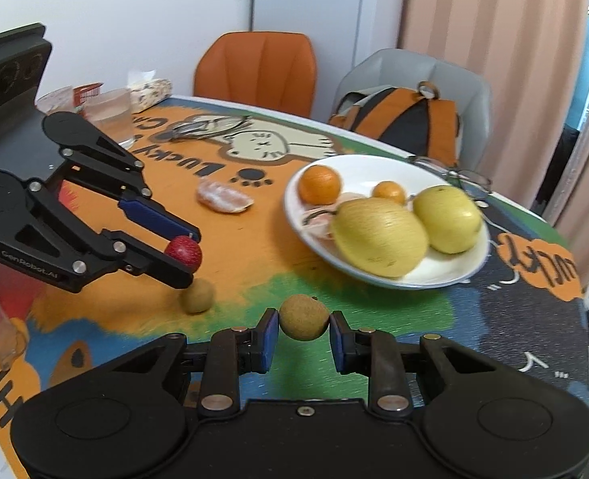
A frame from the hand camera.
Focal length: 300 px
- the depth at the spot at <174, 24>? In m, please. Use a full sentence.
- Measured from the camera, the spot at <174, 24> is 0.780 meters away.
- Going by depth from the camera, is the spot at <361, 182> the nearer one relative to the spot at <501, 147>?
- yep
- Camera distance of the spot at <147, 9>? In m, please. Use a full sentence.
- The camera sees the spot at <147, 9> at a depth of 0.661 meters.
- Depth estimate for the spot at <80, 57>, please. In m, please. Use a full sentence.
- The spot at <80, 57> has a depth from the camera of 0.566 meters.
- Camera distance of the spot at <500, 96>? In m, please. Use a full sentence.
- The spot at <500, 96> appears at a camera distance of 1.022 meters.
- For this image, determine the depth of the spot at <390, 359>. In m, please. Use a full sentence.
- The spot at <390, 359> sits 0.079 meters from the camera.
